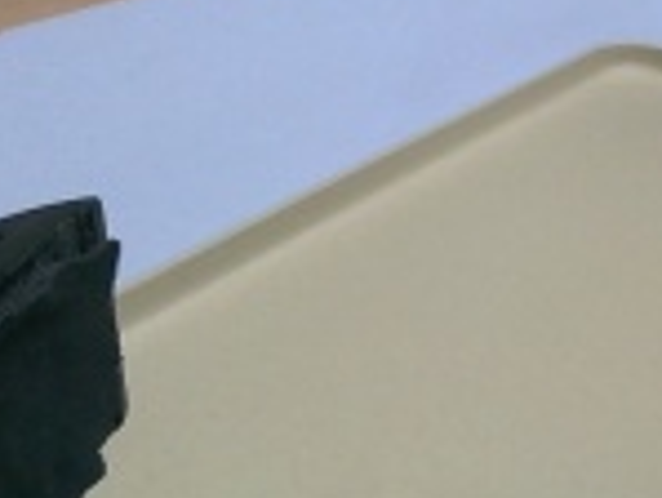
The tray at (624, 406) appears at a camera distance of 28.2 centimetres.
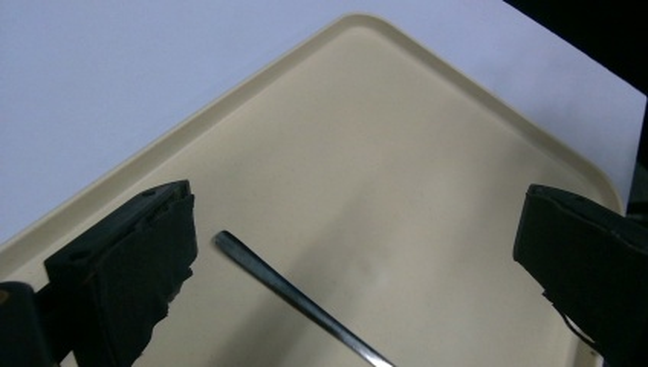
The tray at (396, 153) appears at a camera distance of 23.4 centimetres.
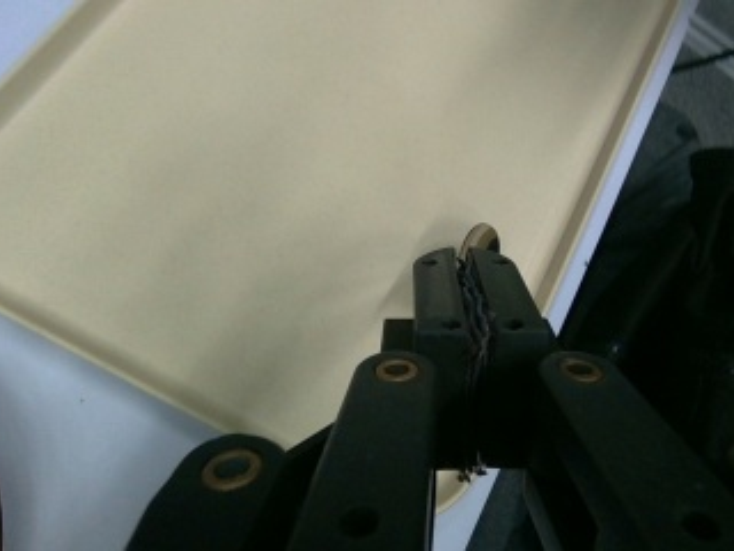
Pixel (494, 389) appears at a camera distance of 8.0 centimetres.
